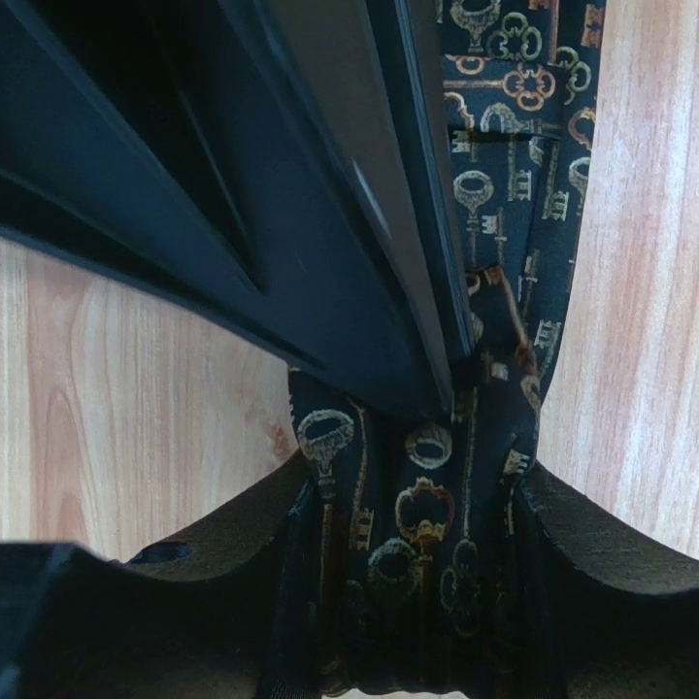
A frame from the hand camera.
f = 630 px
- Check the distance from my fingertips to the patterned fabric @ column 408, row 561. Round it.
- 2in
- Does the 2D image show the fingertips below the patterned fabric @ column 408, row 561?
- no
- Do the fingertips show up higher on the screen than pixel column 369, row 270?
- no
